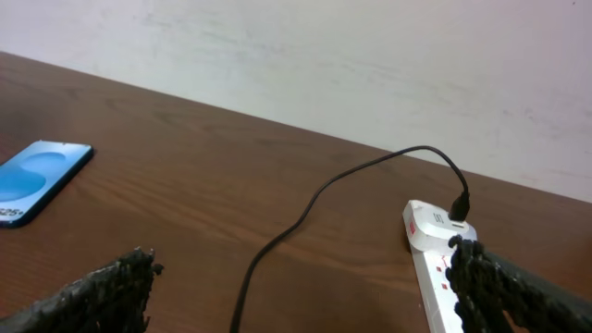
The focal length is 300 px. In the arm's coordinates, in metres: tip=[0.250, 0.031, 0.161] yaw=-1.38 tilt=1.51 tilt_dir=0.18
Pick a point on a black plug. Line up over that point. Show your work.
Black plug: at (461, 206)
Where the gripper would land: below the picture
Offset right in the picture ≈ 0.203 m
Offset up in the picture ≈ 0.205 m
Picture right, in the arm's axes = (cos(yaw), sin(yaw)) = (cos(-1.38), sin(-1.38)) = (0.190, -0.982)
Picture up, in the arm's axes = (-sin(yaw), cos(yaw)) = (0.982, 0.190)
Move = offset right · picture right + offset up · picture up = 0.203 · (0.190, -0.982) + 0.205 · (0.982, 0.190) = (0.240, -0.160) m
New position = tip + move = (0.250, 0.031) + (0.240, -0.160) = (0.490, -0.129) m
Length of the move = √(0.240² + (-0.160)²) = 0.288 m
Already lined up (within 0.02 m)? 0.288 ≥ 0.02, so no
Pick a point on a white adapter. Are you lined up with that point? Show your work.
White adapter: at (430, 228)
Where the gripper would land: below the picture
Offset right in the picture ≈ 0.169 m
Offset up in the picture ≈ 0.188 m
Picture right, in the arm's axes = (cos(yaw), sin(yaw)) = (cos(-1.38), sin(-1.38)) = (0.190, -0.982)
Picture up, in the arm's axes = (-sin(yaw), cos(yaw)) = (0.982, 0.190)
Move = offset right · picture right + offset up · picture up = 0.169 · (0.190, -0.982) + 0.188 · (0.982, 0.190) = (0.217, -0.130) m
New position = tip + move = (0.250, 0.031) + (0.217, -0.130) = (0.467, -0.099) m
Length of the move = √(0.217² + (-0.130)²) = 0.253 m
Lined up (within 0.02 m)? 0.253 ≥ 0.02, so no
